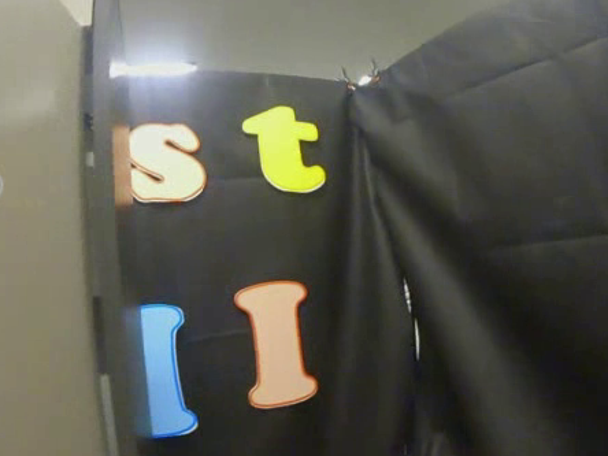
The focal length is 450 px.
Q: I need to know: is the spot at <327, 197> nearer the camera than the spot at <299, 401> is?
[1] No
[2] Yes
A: 1
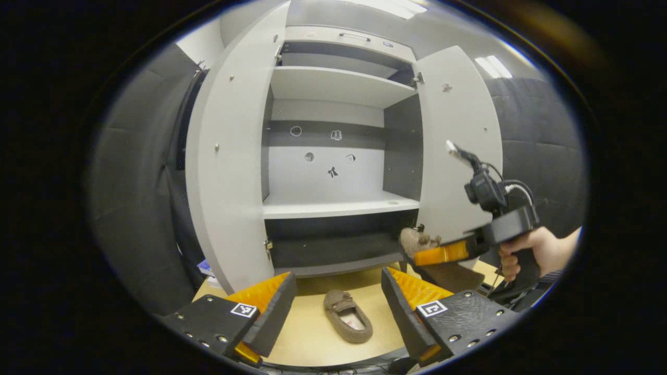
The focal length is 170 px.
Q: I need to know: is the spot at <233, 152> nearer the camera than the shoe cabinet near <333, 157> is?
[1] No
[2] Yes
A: 2
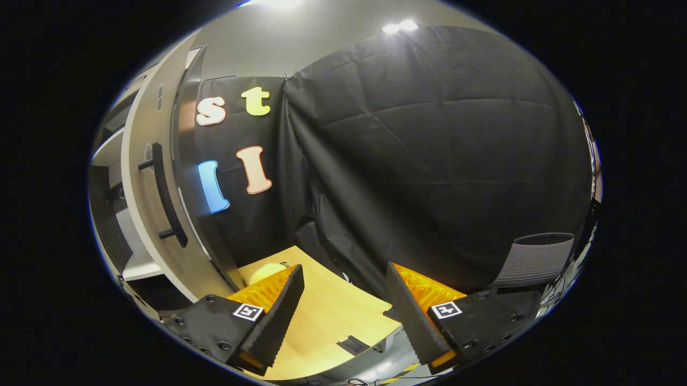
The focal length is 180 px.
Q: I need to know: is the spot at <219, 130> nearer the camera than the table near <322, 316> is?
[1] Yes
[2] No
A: 2
